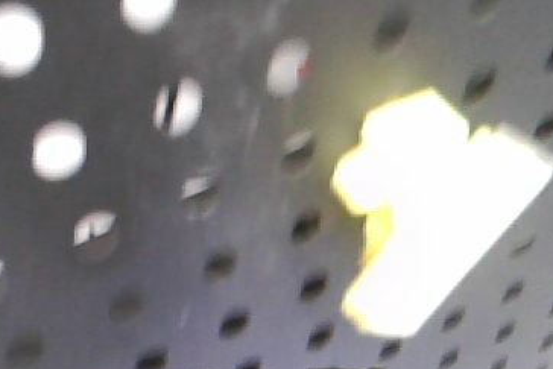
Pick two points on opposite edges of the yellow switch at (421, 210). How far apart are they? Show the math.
Actual span ≈ 2.7 cm
Endpoints: (351, 149), (477, 259)
Span in pixels = sqrt((477 - 351)^2 + (259 - 149)^2) = 167 px
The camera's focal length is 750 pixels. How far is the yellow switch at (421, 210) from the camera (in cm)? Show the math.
Depth = focal length * actual span / span in pixels = 750 * 2.7 / 167 = 12.1 cm
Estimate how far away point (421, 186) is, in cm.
11.5
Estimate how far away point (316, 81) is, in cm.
10.6
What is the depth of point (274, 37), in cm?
9.8
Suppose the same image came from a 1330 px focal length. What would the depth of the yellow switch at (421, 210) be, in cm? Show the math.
Depth = focal length * actual span / span in pixels = 1330 * 2.7 / 167 = 21.5 cm
